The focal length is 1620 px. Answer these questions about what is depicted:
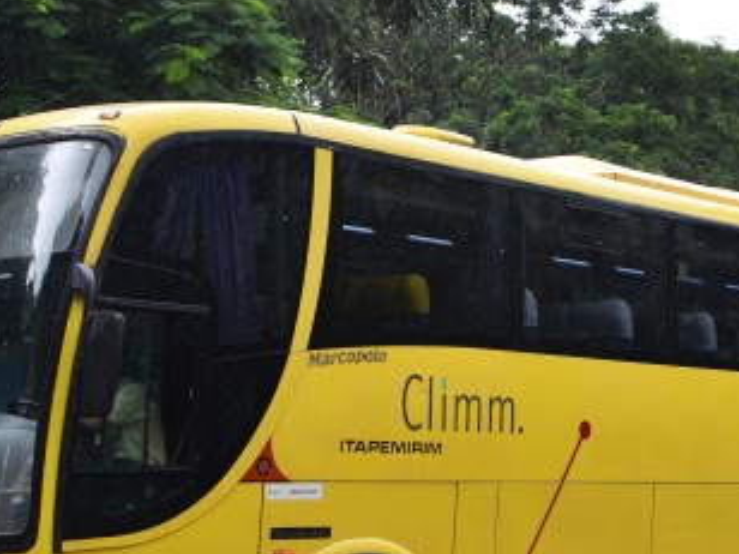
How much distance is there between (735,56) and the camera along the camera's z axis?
34926 millimetres

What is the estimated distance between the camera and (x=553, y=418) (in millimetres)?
10105

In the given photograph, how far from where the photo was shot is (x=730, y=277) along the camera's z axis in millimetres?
11689

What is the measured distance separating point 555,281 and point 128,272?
10.6 feet

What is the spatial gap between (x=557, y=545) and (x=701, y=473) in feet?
5.35

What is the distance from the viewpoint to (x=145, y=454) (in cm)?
802

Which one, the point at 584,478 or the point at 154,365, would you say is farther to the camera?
the point at 584,478

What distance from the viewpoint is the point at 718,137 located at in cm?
3365

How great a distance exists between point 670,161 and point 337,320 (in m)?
23.7

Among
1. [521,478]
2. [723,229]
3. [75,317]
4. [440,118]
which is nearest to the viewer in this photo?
[75,317]

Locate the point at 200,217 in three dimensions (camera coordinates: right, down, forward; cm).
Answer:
(-87, -31, 841)

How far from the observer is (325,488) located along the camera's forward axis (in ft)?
28.8

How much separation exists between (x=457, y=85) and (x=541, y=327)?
25006mm

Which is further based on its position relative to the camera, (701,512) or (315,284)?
(701,512)

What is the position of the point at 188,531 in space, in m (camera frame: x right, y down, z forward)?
(-0.90, 1.27, 8.10)

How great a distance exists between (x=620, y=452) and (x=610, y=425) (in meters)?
0.21

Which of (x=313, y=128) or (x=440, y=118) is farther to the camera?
(x=440, y=118)

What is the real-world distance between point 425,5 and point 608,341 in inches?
566

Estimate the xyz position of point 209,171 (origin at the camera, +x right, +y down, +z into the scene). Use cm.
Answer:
(-82, -55, 850)

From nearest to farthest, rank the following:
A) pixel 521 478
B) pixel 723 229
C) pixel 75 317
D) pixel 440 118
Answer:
1. pixel 75 317
2. pixel 521 478
3. pixel 723 229
4. pixel 440 118

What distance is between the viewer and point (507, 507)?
9.83 m

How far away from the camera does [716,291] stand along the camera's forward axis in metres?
11.5

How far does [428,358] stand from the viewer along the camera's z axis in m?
9.38
